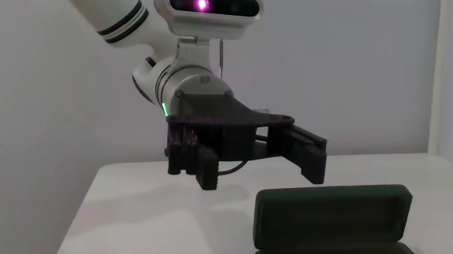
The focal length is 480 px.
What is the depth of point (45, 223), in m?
0.779
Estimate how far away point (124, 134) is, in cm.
78.5
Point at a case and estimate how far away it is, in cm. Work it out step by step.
Pixel: (335, 220)
Opposite edges: (254, 225), (405, 225)
Apparent size = 405 - 254 = 151 px
True size ≈ 17.1 cm
Distance = focal length × true size / apparent size = 480 × 17.1 / 151 = 54.4 cm
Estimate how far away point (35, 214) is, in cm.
77.4
